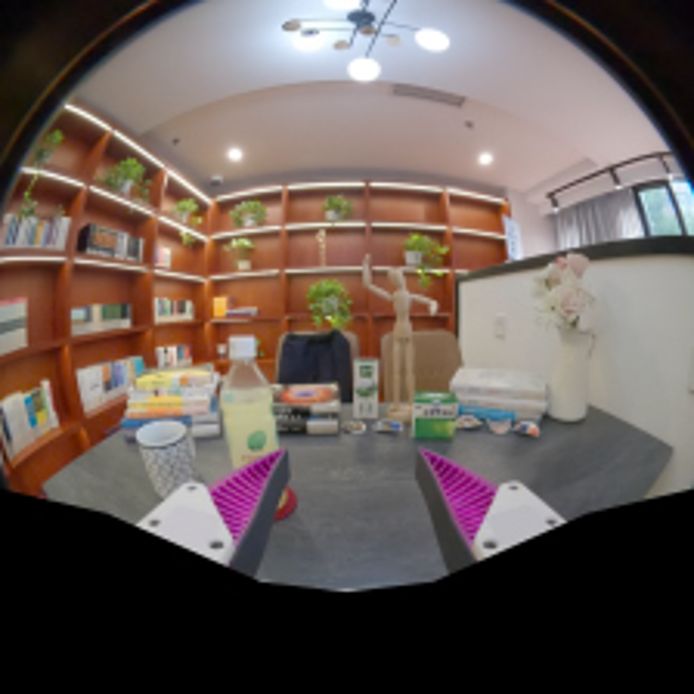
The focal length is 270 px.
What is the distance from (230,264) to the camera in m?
2.552

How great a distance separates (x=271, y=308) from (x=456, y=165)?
2335mm

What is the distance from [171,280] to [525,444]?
2.694 m

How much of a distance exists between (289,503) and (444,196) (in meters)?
2.819

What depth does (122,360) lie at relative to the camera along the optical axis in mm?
1312

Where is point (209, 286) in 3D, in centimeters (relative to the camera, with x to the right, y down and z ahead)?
(-139.1, -58.7, 240.1)

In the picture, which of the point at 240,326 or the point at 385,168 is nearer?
the point at 385,168

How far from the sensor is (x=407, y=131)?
62.80 inches

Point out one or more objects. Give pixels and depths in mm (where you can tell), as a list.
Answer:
- bottle (246, 407): 248 mm
- white vase (568, 379): 449 mm
- lamp (364, 69)
- dark chair (314, 360): 1193 mm
- clear cup (165, 453)

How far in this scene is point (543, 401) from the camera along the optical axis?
46.7cm

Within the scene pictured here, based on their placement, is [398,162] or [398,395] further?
[398,162]

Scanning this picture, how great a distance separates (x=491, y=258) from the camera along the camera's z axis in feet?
8.256

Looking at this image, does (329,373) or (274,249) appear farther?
(274,249)

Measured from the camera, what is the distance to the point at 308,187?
2.270 metres

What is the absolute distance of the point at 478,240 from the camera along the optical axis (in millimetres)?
2493

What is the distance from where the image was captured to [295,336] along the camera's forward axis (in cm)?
122.3

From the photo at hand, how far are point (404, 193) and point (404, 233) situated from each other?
1.515ft

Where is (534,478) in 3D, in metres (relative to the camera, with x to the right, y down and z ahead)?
(0.282, 0.202, 0.297)
